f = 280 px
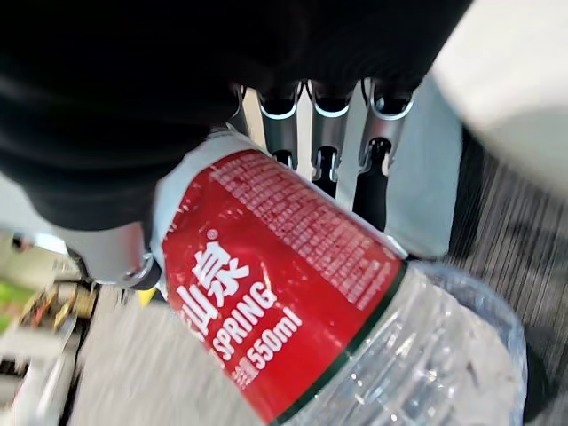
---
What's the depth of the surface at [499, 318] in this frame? I'd estimate 94mm.
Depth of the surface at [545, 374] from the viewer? Depth: 434mm.
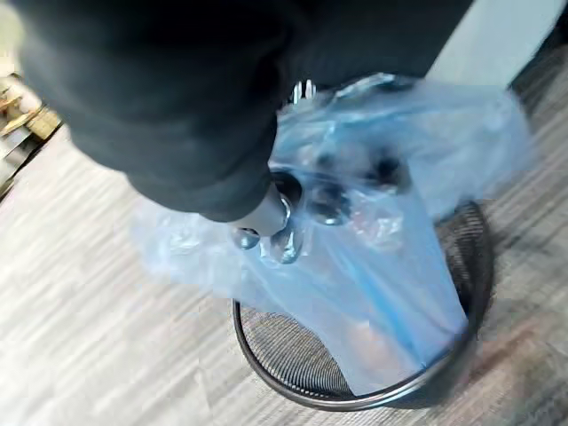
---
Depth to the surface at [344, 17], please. Roughly 77mm from the viewpoint.
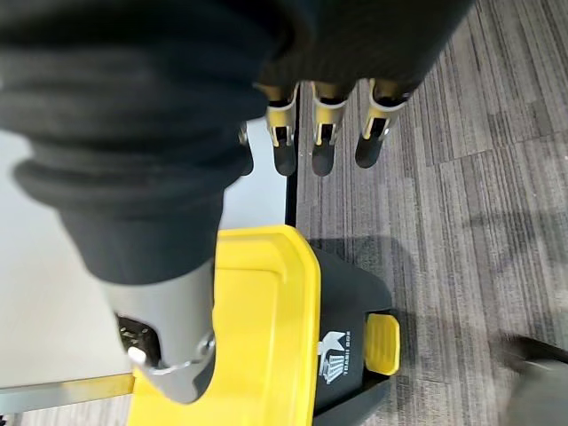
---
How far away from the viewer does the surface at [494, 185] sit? The depth is 540mm.
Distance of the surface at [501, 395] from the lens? It's roughly 460mm from the lens.
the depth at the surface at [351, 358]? It's 437mm away.
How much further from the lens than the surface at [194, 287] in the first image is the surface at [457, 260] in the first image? Approximately 538mm.
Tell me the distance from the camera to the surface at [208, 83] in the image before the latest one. Close to 48mm.
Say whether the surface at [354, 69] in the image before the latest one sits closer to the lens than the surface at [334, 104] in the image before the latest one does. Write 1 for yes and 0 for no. 1
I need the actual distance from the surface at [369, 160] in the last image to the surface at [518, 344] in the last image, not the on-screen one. About 518mm apart.
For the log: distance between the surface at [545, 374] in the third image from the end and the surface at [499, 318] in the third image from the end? Somewhere around 536mm.
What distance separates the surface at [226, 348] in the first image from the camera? Its depth is about 61mm.
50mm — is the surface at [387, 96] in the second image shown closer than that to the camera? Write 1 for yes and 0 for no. 0
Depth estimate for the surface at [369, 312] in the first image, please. 54mm.
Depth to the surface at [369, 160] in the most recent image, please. Looks like 176mm.
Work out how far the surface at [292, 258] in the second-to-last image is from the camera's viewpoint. 124mm from the camera.
